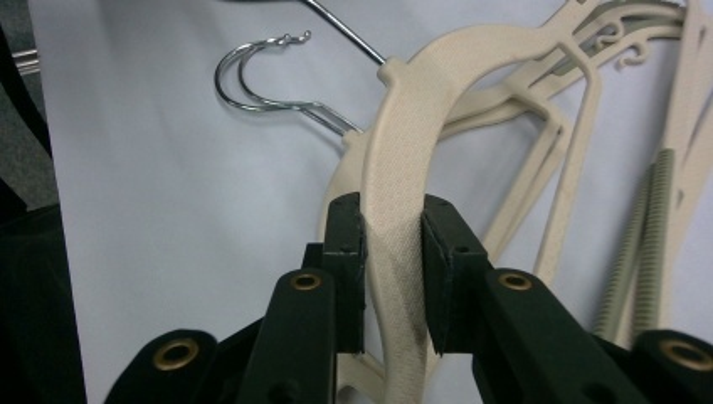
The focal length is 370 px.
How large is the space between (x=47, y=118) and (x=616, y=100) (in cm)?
27.4

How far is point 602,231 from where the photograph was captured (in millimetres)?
153

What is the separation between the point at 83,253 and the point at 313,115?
0.106 metres

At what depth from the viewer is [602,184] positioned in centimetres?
16.5

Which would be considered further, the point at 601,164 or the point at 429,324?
the point at 601,164

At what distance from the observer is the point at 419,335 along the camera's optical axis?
0.088m

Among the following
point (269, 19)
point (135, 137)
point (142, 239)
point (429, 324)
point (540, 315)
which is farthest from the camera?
point (269, 19)

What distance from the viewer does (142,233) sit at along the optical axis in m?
0.137

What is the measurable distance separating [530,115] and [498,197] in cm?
5.4

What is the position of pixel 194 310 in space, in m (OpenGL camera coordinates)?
(-0.056, -0.037, -0.125)

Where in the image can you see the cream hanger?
(404, 159)

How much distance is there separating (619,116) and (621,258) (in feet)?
0.272

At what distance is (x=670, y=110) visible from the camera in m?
0.189

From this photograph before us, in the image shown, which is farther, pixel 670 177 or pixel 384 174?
pixel 670 177

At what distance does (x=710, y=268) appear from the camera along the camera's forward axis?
14.9cm

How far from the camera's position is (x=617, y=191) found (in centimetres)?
16.4

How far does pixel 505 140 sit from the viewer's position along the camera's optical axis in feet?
0.565

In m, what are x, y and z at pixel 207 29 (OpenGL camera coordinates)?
(-0.078, 0.091, -0.192)
